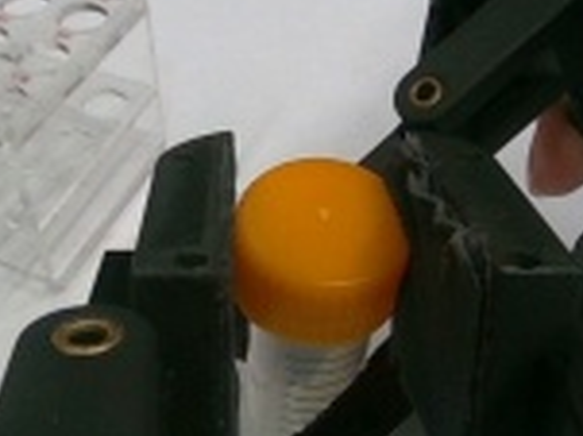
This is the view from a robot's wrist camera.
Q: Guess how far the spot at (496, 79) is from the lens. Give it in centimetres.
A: 12.8 centimetres
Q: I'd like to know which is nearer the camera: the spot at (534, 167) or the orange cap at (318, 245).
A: the orange cap at (318, 245)
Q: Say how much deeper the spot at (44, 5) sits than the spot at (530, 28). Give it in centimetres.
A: 15.5 centimetres
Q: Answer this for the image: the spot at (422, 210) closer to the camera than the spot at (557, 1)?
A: yes
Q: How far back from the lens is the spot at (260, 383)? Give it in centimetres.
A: 11.6 centimetres
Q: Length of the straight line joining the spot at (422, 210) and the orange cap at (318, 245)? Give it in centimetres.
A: 1.4 centimetres
